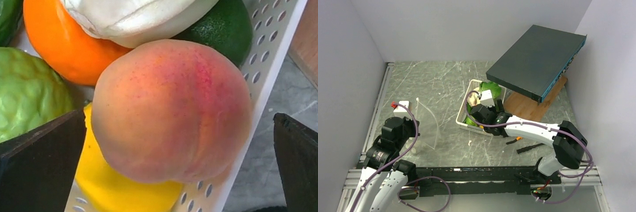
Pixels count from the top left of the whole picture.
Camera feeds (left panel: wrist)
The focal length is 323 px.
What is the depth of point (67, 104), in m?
0.194
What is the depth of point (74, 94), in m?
0.217
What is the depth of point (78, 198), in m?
0.200
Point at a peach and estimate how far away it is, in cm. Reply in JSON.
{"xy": [169, 103], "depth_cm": 13.7}
